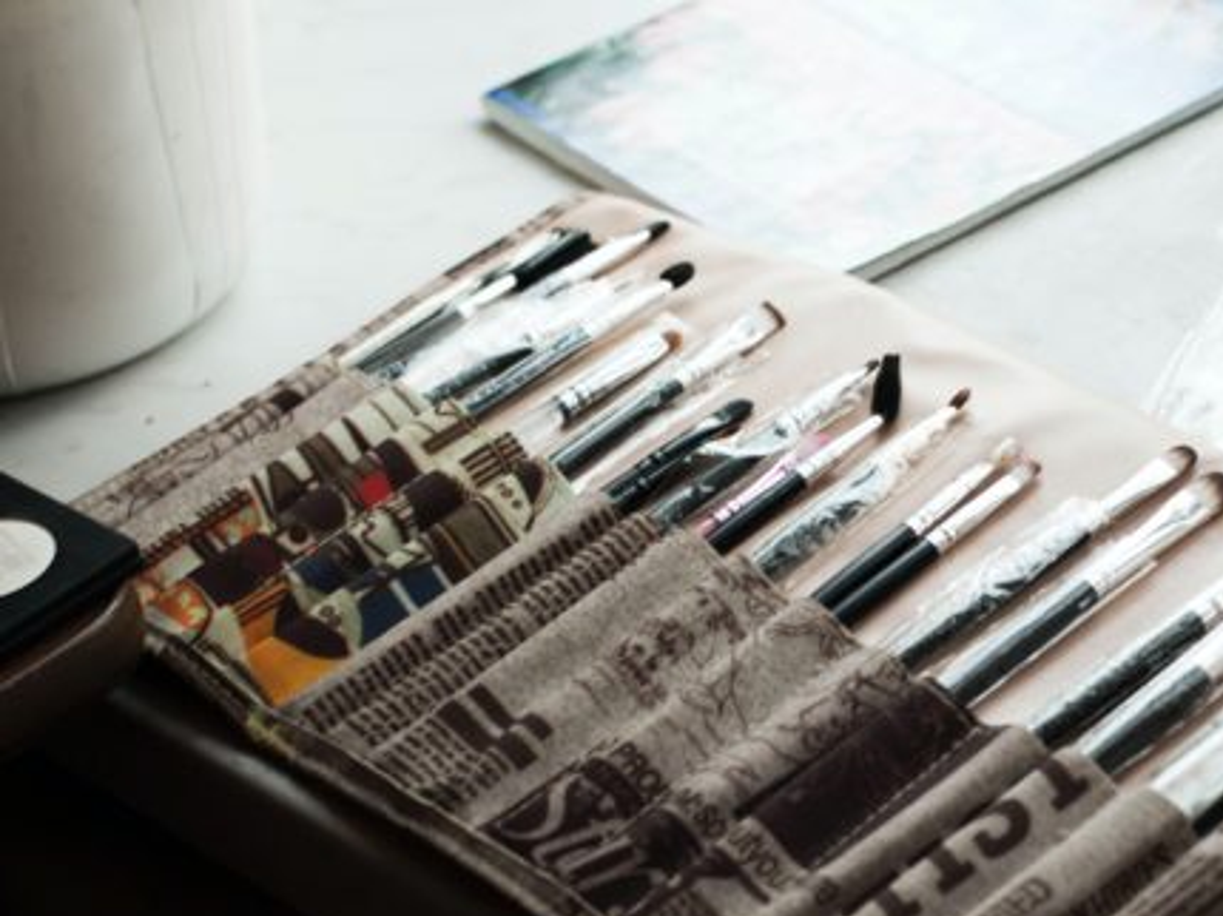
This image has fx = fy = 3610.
Q: What depth does the camera see the black brush handle located at (1119, 681) at in mm? No need to be exact. Just the number.
A: 881
Q: the black brush handle located at (1119, 681), width
Give it in mm. No need to be exact. Just the number.
A: 9
